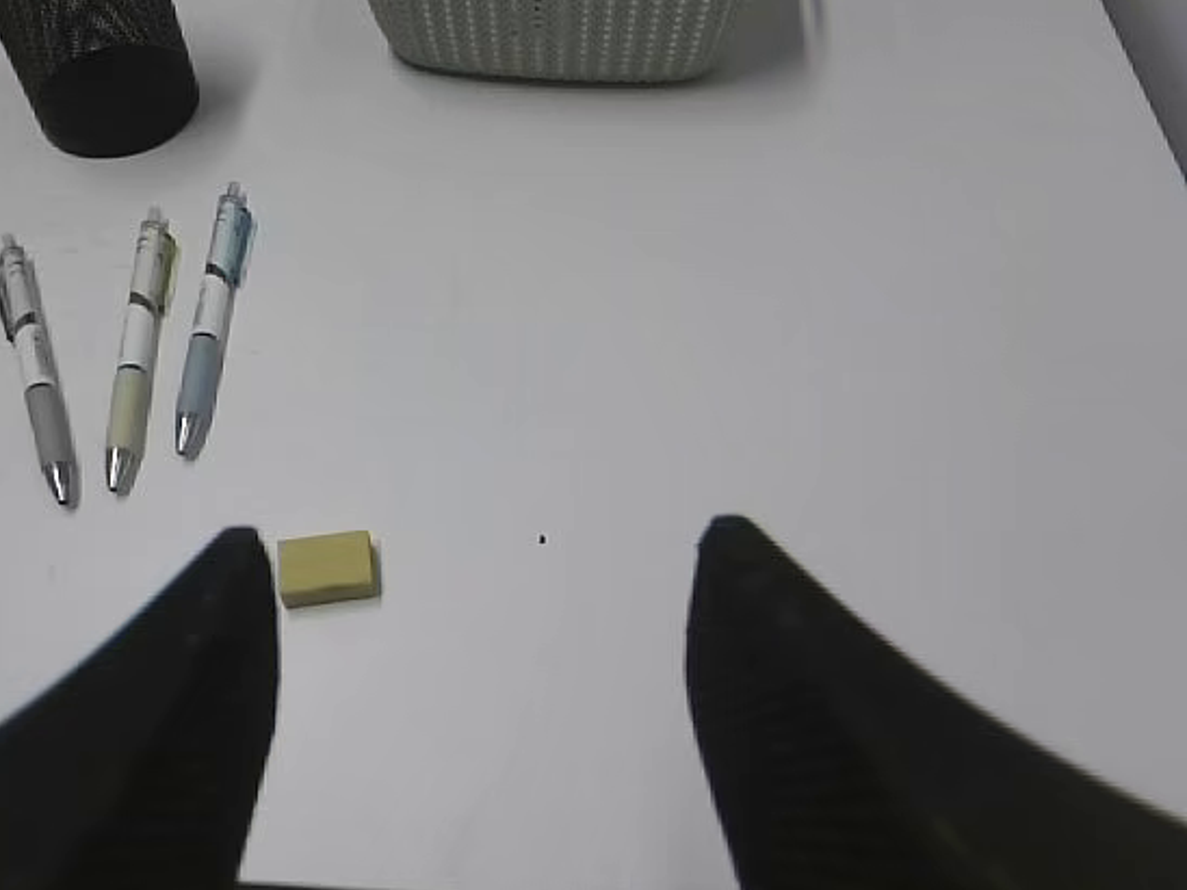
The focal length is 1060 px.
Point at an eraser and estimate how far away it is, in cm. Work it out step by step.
Pixel: (325, 568)
Edge pixels: (324, 536), (332, 603)
Size in the image = sqrt((332 - 324)^2 + (603 - 536)^2) = 67 px
Real size: about 2.3 cm
Distance = focal length * real size / size in the image = 1060 * 2.3 / 67 = 36.4 cm
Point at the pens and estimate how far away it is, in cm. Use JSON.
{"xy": [133, 351], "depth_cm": 42.4}
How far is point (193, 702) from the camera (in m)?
0.090
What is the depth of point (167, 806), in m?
0.084
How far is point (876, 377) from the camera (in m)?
0.416
